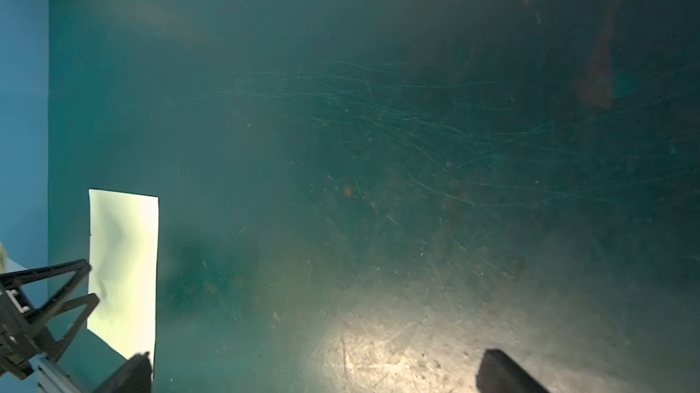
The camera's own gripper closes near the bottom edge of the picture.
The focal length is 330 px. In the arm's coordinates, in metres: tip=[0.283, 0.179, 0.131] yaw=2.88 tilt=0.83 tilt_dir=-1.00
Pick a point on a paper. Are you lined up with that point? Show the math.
Paper: at (124, 214)
Going straight down, the gripper lands at: (433, 288)
Error right in the picture ≈ -0.389 m
Error up in the picture ≈ 0.033 m
Picture right, in the arm's axes = (cos(yaw), sin(yaw)) = (cos(2.88), sin(2.88)) = (-0.966, 0.259)
Picture up, in the arm's axes = (-sin(yaw), cos(yaw)) = (-0.259, -0.966)
Move = error right × picture right + error up × picture up = -0.389 × (-0.966, 0.259) + 0.033 × (-0.259, -0.966) = (0.367, -0.133) m
New position = tip + move = (0.283, 0.179) + (0.367, -0.133) = (0.650, 0.046) m
Length of the move = √(0.367² + (-0.133)²) = 0.390 m
Lined up (within 0.02 m)? 0.390 ≥ 0.02, so no
